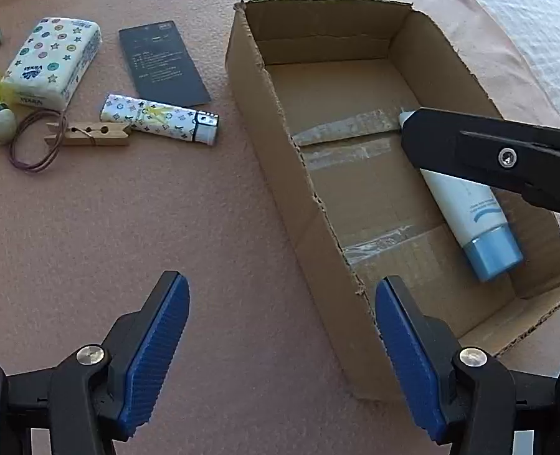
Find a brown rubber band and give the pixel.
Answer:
[35,146]

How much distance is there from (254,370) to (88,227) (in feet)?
0.419

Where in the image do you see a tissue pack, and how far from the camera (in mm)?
(53, 62), 213 mm

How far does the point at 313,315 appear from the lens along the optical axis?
0.225m

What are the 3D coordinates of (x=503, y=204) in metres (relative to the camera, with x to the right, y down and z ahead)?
(0.170, -0.013, 0.258)

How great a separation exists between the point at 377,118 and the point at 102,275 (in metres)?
0.228

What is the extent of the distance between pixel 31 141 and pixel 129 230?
9.9cm

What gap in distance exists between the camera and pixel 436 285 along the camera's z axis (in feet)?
0.806

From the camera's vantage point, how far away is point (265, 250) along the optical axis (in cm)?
23.3

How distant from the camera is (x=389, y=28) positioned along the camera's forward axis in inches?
11.42

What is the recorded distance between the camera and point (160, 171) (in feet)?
0.772

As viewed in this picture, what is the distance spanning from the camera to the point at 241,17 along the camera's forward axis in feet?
0.692

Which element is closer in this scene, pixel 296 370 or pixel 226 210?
pixel 296 370

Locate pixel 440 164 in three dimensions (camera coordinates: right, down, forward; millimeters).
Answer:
(49, -18, 109)

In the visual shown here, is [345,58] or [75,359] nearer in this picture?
[75,359]

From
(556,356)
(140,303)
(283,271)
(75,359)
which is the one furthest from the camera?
(556,356)

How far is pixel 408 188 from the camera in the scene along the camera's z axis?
271 millimetres

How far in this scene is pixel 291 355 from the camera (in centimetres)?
21.3

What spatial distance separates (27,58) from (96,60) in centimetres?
6.0

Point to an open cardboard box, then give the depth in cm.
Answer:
(268, 128), 21.4 cm

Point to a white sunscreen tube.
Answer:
(474, 215)
